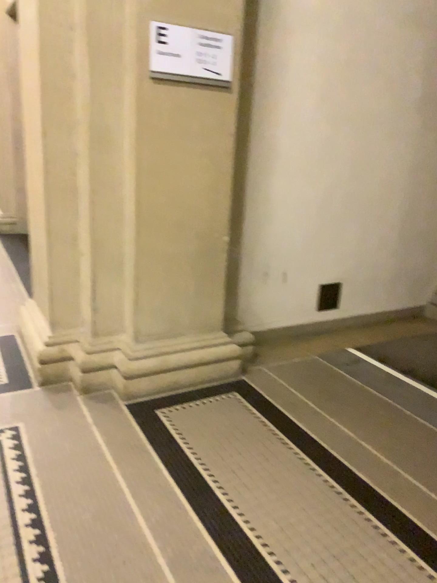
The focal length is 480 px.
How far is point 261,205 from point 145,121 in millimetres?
973

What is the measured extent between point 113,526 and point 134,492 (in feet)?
0.62

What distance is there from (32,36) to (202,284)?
1.49 meters

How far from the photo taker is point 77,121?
239cm

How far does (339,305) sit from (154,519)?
2.22 meters

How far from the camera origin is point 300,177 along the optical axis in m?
3.07

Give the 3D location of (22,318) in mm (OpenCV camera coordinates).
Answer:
(-1351, 234, 3334)

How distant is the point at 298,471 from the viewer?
205 cm

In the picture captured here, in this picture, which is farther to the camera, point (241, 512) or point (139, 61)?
point (139, 61)

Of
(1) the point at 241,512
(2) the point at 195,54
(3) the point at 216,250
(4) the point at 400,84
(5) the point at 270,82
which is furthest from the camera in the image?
(4) the point at 400,84

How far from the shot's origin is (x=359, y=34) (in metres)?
2.98

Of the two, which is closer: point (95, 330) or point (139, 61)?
point (139, 61)

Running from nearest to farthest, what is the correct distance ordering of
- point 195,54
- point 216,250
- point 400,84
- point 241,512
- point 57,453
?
point 241,512, point 57,453, point 195,54, point 216,250, point 400,84

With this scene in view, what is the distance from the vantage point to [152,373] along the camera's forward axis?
255 cm

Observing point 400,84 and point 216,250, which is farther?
point 400,84

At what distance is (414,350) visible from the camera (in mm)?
3541

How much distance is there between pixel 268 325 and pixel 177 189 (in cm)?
129

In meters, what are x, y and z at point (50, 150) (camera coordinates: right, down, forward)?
(-0.84, -0.68, 2.41)

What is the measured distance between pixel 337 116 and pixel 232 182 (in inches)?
40.4

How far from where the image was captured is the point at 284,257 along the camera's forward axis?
10.5ft

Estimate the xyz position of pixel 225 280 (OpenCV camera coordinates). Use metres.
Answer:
(0.04, -0.03, 2.69)

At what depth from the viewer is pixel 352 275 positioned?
352 cm

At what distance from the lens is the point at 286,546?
1657 mm
